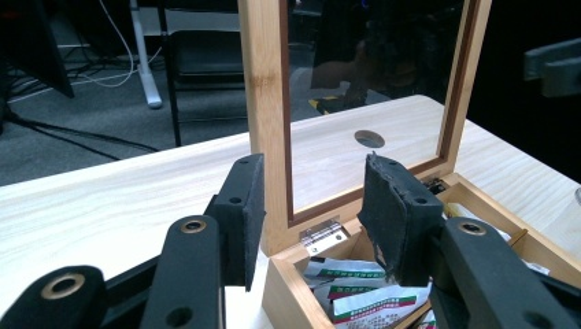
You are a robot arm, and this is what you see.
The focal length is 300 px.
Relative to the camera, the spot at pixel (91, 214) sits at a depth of 29.9 centimeters.
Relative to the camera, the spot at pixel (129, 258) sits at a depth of 27.0 centimeters.
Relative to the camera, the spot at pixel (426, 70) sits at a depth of 25.2 centimeters.
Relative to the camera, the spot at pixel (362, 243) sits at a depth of 23.9 centimeters.
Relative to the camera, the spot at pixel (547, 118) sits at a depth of 80.5 centimeters.
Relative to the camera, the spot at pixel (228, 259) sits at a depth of 8.0 centimeters.
